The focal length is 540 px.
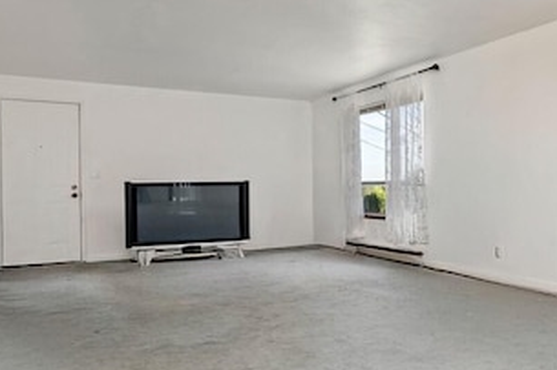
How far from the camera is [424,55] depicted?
5.45 metres

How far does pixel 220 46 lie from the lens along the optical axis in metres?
5.38

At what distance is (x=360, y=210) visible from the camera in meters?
6.99

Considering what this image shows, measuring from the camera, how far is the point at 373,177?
22.8 ft

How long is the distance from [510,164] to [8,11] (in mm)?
4217

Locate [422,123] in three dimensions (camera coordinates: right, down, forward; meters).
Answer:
(1.59, -0.68, 5.73)

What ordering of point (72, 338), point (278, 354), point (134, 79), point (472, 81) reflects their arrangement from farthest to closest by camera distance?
point (134, 79) > point (472, 81) > point (72, 338) > point (278, 354)

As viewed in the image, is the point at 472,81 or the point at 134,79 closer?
the point at 472,81

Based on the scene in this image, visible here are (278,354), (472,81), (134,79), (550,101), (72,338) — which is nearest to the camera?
(278,354)

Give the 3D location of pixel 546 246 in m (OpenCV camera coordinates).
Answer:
(2.26, 0.53, 4.20)

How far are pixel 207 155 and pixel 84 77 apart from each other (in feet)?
5.67

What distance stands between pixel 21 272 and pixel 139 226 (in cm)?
126

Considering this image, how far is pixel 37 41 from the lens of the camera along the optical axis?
5496 mm

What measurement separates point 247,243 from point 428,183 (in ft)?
10.4

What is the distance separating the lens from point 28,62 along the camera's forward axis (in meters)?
6.40

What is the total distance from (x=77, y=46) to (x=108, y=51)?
0.27 meters

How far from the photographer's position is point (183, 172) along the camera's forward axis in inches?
305

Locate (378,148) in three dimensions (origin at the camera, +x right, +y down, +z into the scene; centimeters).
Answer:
(131, -46, 681)

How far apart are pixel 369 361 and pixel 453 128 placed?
10.9 ft

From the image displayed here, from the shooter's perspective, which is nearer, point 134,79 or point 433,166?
point 433,166

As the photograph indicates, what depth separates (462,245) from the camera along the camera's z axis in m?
5.19

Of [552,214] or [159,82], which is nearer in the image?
[552,214]

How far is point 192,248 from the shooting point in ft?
23.8
